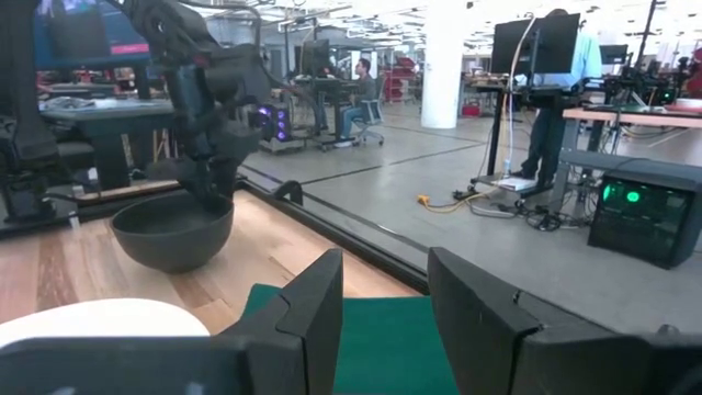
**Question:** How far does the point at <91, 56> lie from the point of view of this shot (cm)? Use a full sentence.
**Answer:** Looking through the camera, the point at <91, 56> is about 100.9 cm away.

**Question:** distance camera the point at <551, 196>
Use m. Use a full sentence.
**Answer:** In camera coordinates, the point at <551, 196> has a depth of 2.916 m.

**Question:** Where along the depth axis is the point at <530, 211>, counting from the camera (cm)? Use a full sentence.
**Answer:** Relative to the camera, the point at <530, 211> sits at a depth of 273.4 cm.

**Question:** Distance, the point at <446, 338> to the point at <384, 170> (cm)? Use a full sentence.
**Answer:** A straight line from the point at <446, 338> to the point at <384, 170> would be 377.1 cm long.

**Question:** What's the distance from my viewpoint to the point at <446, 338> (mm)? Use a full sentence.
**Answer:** Relative to the camera, the point at <446, 338> sits at a depth of 90 mm.

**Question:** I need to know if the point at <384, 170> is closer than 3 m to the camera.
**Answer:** No

